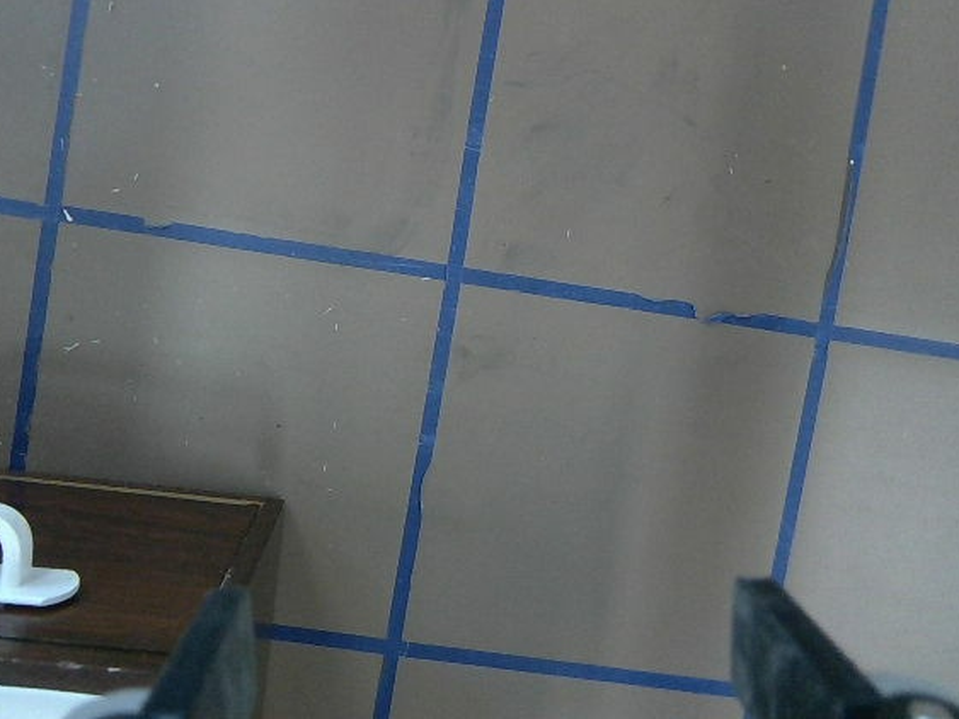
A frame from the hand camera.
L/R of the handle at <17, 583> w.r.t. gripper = left
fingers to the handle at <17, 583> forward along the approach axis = 18.7 centimetres
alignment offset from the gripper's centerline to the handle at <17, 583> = 19.9 centimetres left and 8.5 centimetres down
